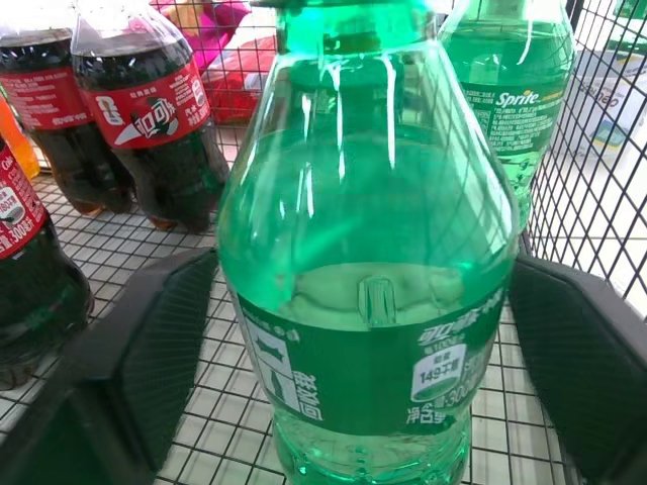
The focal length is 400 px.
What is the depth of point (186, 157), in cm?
23.7
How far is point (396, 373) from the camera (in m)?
0.07
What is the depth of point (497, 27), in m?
0.15
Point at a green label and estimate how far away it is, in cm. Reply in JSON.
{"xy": [394, 379], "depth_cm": 7.2}
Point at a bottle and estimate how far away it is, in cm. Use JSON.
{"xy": [511, 47], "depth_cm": 15.3}
